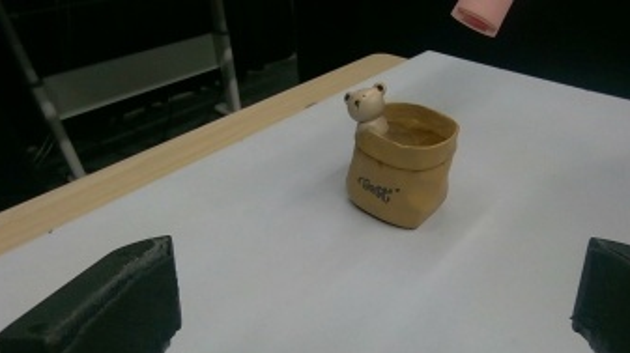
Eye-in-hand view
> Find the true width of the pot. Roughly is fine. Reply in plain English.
The pot measures 3in across.
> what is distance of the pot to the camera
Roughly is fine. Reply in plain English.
Measured from the camera, the pot is 12in away.
